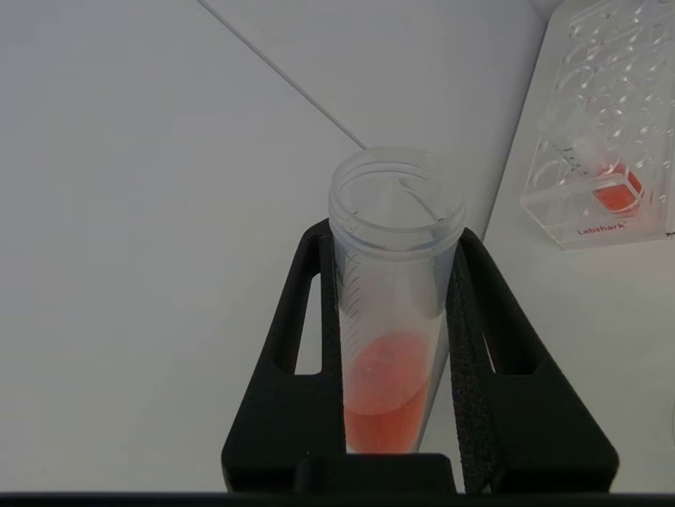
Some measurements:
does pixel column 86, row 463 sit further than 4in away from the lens Yes.
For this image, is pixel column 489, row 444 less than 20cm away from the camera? Yes.
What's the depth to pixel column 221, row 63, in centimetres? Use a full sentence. Seen from the camera, pixel column 221, row 63 lies at a depth of 35.2cm.
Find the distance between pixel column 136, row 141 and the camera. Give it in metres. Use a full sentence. From the viewpoint of this photo, pixel column 136, row 141 is 0.315m away.
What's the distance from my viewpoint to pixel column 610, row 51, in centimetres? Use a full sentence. From the viewpoint of this photo, pixel column 610, row 51 is 38.8cm away.
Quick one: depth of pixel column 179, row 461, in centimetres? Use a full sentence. Seen from the camera, pixel column 179, row 461 lies at a depth of 30.2cm.
